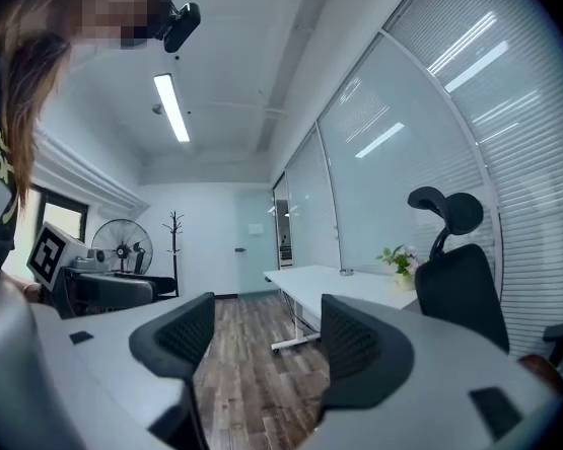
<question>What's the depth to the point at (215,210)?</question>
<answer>~2.89 m</answer>
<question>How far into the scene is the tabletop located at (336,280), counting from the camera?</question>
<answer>~0.94 m</answer>
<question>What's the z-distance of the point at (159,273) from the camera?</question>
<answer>~2.38 m</answer>
